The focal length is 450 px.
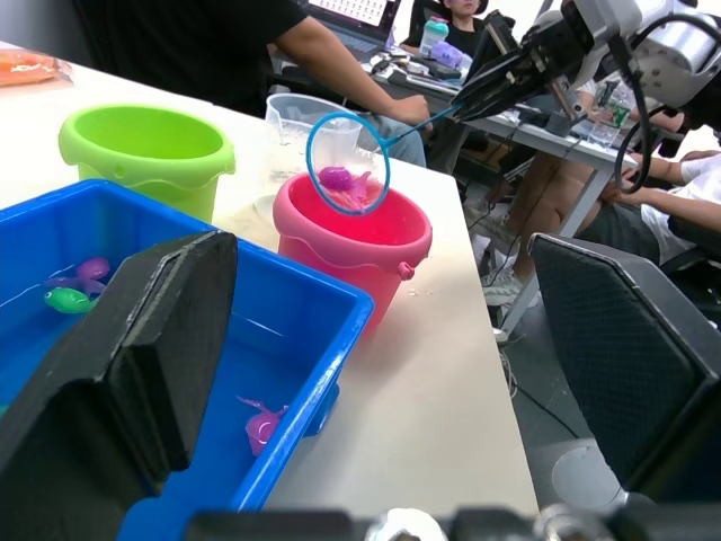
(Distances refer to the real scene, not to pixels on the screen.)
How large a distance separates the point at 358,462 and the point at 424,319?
155 millimetres

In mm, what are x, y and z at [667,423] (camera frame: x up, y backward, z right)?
(-21, -61, 42)

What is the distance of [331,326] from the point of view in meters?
0.253

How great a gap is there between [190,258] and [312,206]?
27.2 centimetres

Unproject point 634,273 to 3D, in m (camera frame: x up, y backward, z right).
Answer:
(0.000, -0.069, 0.043)

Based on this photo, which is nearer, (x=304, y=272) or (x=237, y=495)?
(x=237, y=495)

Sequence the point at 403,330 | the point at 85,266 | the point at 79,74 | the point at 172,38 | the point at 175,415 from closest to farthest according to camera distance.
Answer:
the point at 175,415, the point at 85,266, the point at 403,330, the point at 79,74, the point at 172,38

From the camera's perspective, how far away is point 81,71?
0.675 meters

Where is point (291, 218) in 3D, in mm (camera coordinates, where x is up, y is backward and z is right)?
(34, -279, -45)

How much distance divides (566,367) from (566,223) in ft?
4.869

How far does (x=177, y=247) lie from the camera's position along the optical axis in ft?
0.246

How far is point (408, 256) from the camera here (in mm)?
282

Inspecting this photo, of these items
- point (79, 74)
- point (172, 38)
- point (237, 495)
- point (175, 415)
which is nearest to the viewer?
point (175, 415)

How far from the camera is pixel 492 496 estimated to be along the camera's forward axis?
24.3 cm

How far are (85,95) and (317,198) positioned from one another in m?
0.466

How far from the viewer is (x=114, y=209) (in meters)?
0.272

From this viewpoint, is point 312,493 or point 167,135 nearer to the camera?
point 312,493

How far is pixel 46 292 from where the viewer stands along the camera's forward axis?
26.0cm

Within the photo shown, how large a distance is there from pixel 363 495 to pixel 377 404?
0.064 metres

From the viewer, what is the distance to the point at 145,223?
0.887 feet

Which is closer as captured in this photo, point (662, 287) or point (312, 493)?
point (662, 287)

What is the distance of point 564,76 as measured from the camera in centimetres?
35.0

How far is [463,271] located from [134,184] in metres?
0.301
